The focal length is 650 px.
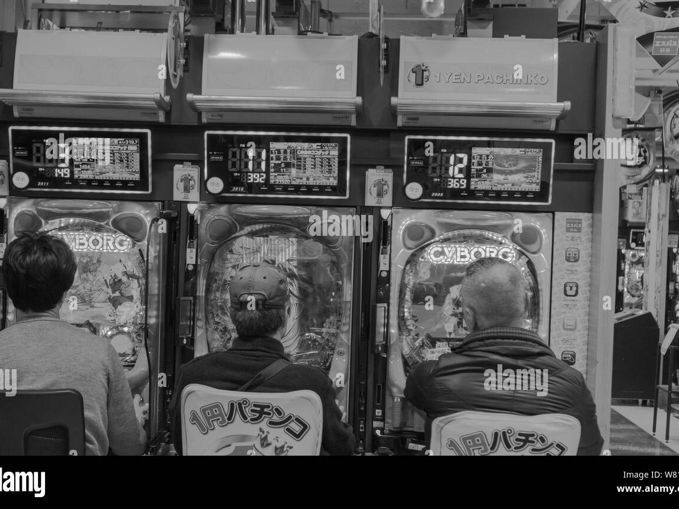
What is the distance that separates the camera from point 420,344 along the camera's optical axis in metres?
3.47

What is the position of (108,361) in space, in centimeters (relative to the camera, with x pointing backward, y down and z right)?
(-216, 35, -76)

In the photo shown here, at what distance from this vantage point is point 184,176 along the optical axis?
12.0ft

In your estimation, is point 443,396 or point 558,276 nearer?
point 443,396

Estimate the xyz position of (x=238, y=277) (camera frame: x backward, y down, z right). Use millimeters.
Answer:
(-2372, 82, -368)

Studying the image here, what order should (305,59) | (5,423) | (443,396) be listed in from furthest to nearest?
(305,59) > (443,396) > (5,423)

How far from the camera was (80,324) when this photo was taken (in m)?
3.52

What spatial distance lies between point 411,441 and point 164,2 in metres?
3.00

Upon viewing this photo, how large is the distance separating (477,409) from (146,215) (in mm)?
2196

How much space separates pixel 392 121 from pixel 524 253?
102 cm

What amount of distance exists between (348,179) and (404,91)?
1.81ft

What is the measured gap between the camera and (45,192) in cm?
365

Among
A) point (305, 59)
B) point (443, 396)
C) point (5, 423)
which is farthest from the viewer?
point (305, 59)

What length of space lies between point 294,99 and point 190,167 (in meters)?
0.73

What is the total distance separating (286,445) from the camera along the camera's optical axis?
208 cm

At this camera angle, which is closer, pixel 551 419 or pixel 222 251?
pixel 551 419

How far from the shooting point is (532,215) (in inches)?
138

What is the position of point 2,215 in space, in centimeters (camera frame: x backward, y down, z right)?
(-359, -21, -185)

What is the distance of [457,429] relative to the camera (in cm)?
200

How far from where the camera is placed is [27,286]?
7.06 ft

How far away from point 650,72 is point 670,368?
3888 millimetres

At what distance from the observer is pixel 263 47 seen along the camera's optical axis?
3.46 meters

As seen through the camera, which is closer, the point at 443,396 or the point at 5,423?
the point at 5,423
